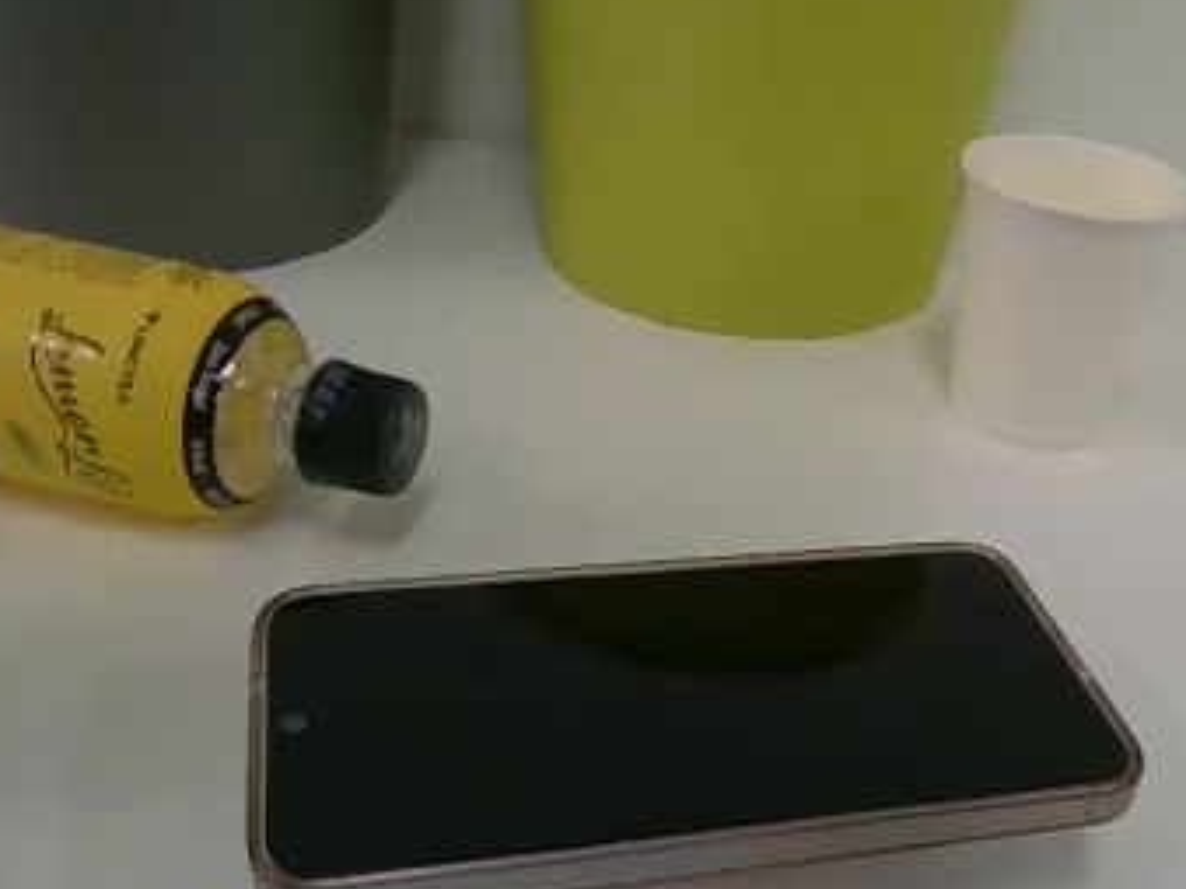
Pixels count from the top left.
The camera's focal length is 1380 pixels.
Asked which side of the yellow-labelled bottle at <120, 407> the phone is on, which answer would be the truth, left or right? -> right
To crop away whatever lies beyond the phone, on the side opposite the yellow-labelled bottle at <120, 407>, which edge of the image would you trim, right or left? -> right
